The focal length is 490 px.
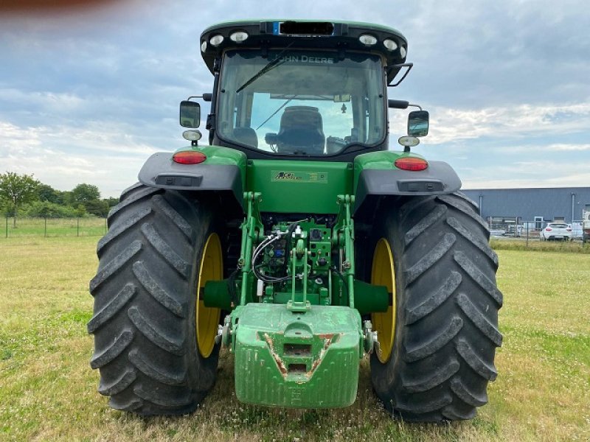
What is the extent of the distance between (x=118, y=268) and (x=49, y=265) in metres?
11.5

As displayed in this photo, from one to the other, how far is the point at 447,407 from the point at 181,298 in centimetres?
166

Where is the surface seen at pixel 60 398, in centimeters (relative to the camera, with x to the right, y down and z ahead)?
(-173, 131, 362)

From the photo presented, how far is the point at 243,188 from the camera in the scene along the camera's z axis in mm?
3416

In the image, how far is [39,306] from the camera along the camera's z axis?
23.8 feet

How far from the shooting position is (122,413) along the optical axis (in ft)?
10.8

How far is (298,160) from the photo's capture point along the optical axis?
3.70m

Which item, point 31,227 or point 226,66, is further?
point 31,227

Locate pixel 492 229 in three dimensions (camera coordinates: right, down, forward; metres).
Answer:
(18.19, 0.78, 45.19)

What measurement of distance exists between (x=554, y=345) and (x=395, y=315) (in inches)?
145

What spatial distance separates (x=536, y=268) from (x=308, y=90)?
1404cm

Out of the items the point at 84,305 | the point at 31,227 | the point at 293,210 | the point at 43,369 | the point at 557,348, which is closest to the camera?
the point at 293,210

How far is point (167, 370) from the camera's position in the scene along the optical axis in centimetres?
283

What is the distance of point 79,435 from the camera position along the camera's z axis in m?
3.03

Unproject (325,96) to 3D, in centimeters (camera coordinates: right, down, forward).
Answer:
(24, -99, 388)

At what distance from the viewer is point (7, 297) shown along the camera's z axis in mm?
7859

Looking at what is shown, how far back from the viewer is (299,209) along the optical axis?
138 inches

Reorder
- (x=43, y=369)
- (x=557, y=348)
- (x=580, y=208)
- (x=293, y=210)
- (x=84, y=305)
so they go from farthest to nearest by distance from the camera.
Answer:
(x=580, y=208)
(x=84, y=305)
(x=557, y=348)
(x=43, y=369)
(x=293, y=210)

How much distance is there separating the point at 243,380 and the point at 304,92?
2.35 metres

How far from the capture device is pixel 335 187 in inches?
138

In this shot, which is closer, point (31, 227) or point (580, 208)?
point (31, 227)

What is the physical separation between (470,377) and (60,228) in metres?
35.7

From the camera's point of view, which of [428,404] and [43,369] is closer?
[428,404]
